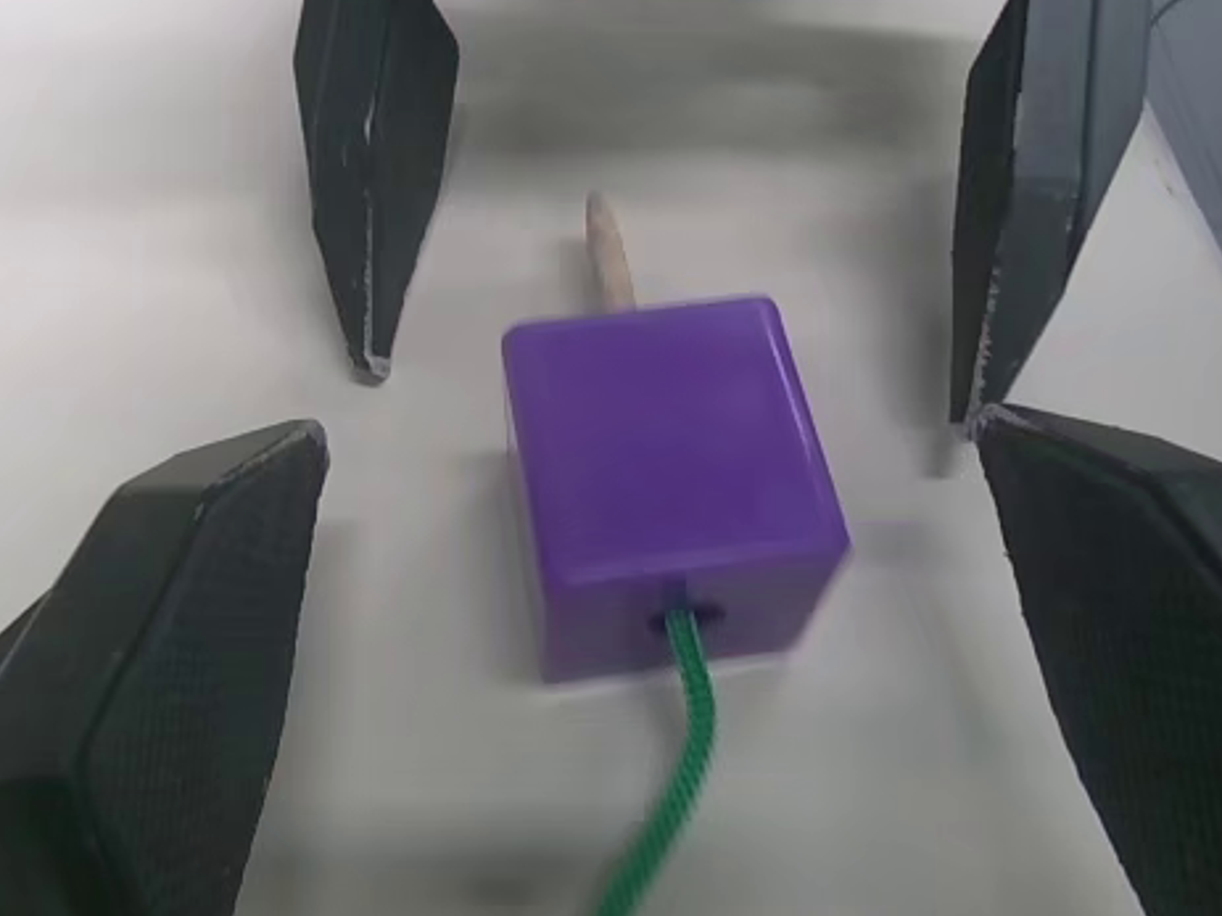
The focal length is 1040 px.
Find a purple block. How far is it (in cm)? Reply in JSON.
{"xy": [674, 473], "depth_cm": 9.7}
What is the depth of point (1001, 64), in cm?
12.5
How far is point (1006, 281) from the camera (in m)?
0.12
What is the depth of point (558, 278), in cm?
14.6
